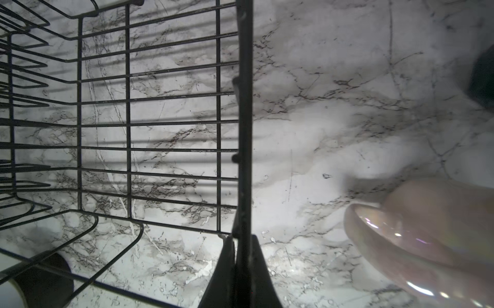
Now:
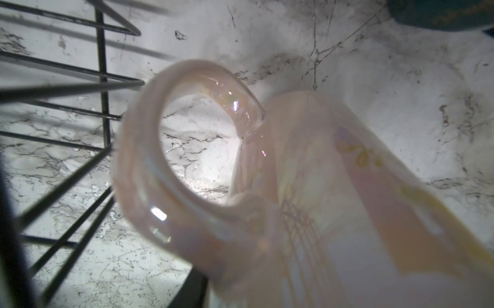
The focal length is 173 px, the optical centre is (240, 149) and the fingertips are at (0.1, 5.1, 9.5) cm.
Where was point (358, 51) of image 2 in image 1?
[478, 144]
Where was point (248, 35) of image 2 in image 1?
[376, 161]
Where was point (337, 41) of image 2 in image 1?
[454, 143]
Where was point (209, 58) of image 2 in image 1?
[351, 183]
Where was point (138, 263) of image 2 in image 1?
out of view
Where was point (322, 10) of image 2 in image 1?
[430, 129]
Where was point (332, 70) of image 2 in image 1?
[460, 163]
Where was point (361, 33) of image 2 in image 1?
[474, 132]
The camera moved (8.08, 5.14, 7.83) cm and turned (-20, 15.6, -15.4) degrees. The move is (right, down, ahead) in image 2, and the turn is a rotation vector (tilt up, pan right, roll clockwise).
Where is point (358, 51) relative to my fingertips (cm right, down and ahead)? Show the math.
Match in image 1: (478, 144)
Lens distortion: small
Without the rotation = (478, 144) rotated by (20, -15.6, 15.4) degrees = (381, 135)
Shift in y = 135 - 51 = 84 px
Pixels from centre = 135 - 149 = -14 px
Depth = (focal length * move down - pixels from centre * move ahead) / shift = (173 * 5.14 - (-14) * 7.83) / 84 = (889.22 - (-109.62)) / 84 = 998.84 / 84 = 11.9 cm
Right of the camera: about 8.2 cm
Down from the camera: about -6.3 cm
Offset = (right, down, depth) - fingertips = (8.2, -6.3, 11.9) - (0.1, 5.1, 9.5) = (8.1, -11.4, 2.4) cm
Is that point where the fingertips would close? no
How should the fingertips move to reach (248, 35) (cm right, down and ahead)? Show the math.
Match in image 1: (376, 161)
Lens distortion: small, but non-square pixels can throw off triangulation
Estimated depth: about 12.3 cm
Right of the camera: about 0.5 cm
Down from the camera: about -7.6 cm
Offset = (right, down, depth) - fingertips = (0.5, -7.6, 12.3) - (0.1, 5.1, 9.5) = (0.4, -12.7, 2.8) cm
Is that point where the fingertips would close? no
